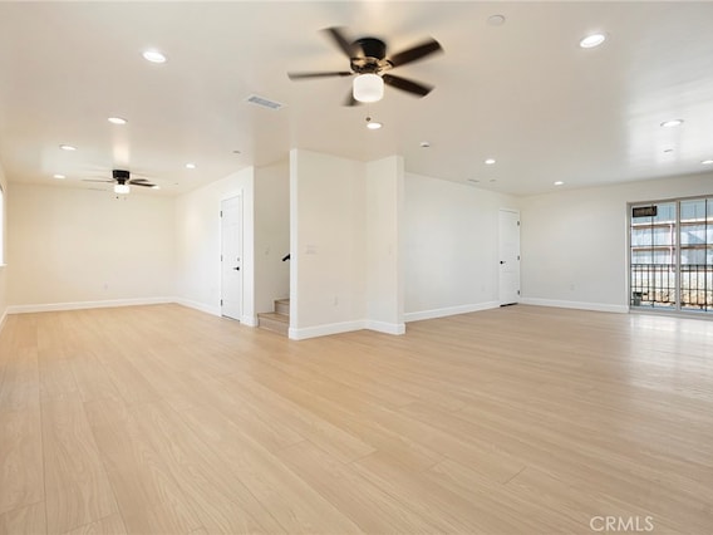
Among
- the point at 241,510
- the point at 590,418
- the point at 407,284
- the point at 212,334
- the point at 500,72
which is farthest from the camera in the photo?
the point at 407,284

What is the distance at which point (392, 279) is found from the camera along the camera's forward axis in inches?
221

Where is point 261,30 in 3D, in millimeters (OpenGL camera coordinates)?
(-623, 1555, -2501)

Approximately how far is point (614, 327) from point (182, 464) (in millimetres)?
6475

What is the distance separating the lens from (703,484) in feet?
6.03

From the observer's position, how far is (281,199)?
6622 mm

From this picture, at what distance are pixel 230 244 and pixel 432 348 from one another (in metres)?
4.17

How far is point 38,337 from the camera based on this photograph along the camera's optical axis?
5385 millimetres

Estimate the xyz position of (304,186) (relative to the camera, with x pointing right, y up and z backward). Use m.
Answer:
(-0.73, 1.14, -5.36)

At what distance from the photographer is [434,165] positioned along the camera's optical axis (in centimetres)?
623

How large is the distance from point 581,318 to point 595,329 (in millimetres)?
1184

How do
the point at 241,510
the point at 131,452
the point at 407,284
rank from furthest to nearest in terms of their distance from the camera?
the point at 407,284 → the point at 131,452 → the point at 241,510

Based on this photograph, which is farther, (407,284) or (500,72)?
(407,284)

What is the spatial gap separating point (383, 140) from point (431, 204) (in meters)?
2.59

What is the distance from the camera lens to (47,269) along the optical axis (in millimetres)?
7848

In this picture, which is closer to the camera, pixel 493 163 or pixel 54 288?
pixel 493 163

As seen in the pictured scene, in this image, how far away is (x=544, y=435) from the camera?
2375 millimetres

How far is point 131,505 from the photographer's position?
67.5 inches

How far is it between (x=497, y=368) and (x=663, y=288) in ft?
19.5

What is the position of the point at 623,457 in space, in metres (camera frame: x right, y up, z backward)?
(1.48, -1.05, -2.09)

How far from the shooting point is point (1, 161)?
5747mm

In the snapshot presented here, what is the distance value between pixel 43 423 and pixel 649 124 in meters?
6.34

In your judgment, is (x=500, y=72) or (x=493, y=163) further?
(x=493, y=163)
